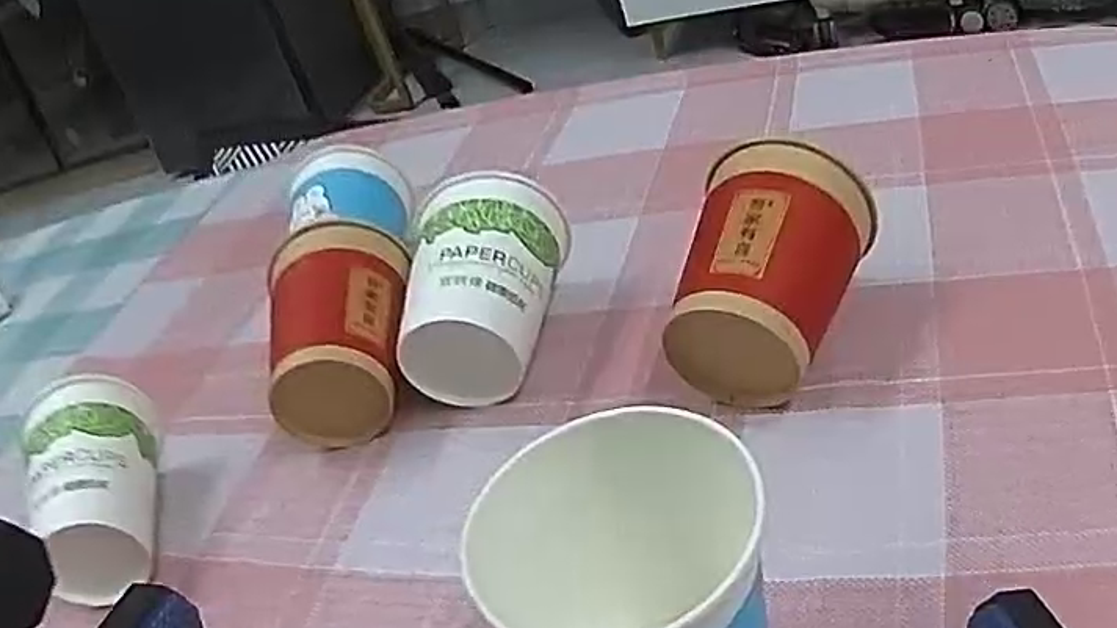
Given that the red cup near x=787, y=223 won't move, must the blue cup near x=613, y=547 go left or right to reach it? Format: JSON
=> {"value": "right"}
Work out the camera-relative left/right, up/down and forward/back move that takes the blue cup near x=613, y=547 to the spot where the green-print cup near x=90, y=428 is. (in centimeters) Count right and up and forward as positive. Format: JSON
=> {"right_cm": -22.0, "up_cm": 1.5, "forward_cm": 13.7}
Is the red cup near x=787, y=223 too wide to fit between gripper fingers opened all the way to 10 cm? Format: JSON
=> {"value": false}
